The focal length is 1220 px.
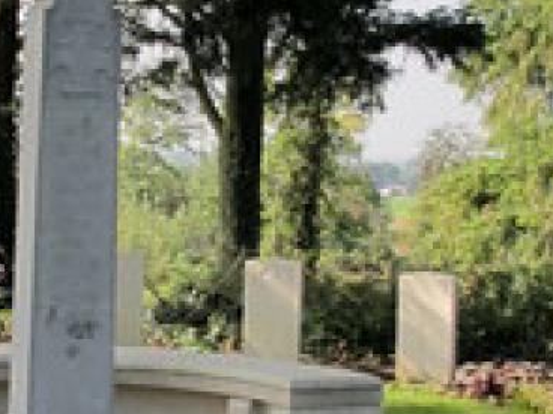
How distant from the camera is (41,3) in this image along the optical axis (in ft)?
21.6

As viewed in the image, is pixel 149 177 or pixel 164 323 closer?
pixel 164 323

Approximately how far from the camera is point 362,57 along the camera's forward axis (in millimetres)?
15955

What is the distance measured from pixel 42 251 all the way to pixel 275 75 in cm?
1147

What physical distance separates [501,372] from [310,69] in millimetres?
5537

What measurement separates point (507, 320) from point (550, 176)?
413 cm

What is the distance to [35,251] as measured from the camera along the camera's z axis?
256 inches

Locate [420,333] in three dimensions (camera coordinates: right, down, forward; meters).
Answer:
(1.48, 1.31, 12.92)

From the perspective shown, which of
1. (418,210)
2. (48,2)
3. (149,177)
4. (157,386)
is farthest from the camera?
(149,177)

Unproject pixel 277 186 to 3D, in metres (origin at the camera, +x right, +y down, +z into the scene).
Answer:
(0.01, -0.39, 23.32)

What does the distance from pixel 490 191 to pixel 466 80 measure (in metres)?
1.80

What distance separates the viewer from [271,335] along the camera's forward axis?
1325 centimetres

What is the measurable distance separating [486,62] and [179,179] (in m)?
19.0

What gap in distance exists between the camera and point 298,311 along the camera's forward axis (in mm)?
13110

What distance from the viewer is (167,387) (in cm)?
850

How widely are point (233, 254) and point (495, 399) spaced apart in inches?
198

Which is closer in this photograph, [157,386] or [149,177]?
[157,386]

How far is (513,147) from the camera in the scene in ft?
58.7

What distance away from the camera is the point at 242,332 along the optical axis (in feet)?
45.7

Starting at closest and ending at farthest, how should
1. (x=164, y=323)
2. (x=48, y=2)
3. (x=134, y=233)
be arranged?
(x=48, y=2), (x=164, y=323), (x=134, y=233)

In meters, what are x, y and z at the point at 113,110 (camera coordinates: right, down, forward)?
(-0.91, -0.54, 6.72)

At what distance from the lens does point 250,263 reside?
44.1ft
